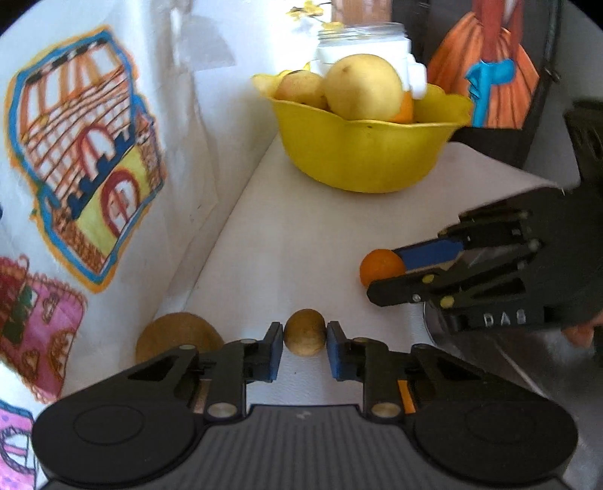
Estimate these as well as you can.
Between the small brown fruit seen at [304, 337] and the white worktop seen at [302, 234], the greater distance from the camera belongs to the white worktop.
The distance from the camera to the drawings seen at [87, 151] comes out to 83 mm.
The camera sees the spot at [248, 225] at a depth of 240 mm.
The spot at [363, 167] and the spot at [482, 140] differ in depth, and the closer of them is the spot at [363, 167].
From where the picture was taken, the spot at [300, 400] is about 151 mm away.
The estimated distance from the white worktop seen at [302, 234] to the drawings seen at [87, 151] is 176 mm.
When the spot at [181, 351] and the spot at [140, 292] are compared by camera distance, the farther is the spot at [140, 292].
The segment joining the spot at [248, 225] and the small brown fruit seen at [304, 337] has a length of 127 mm.
